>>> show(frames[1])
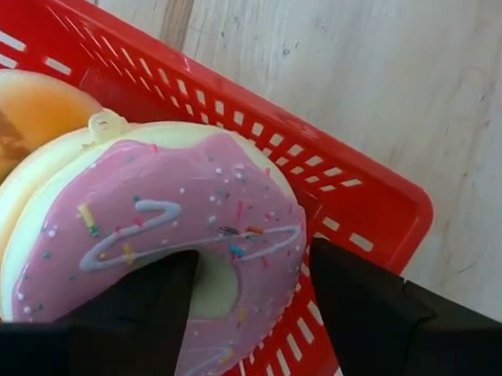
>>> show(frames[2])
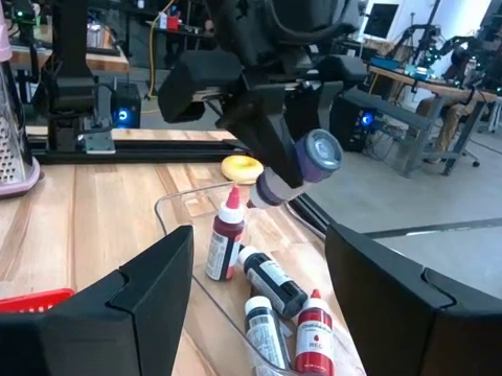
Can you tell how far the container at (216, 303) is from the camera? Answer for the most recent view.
It's roughly 384 mm from the lens.

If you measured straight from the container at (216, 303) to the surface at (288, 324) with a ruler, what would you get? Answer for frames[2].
They're about 83 mm apart.

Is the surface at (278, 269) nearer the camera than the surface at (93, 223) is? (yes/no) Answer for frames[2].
yes

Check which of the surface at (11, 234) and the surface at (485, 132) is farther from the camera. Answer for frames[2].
I'd go with the surface at (485, 132).

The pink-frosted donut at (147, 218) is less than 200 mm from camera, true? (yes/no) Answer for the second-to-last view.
yes

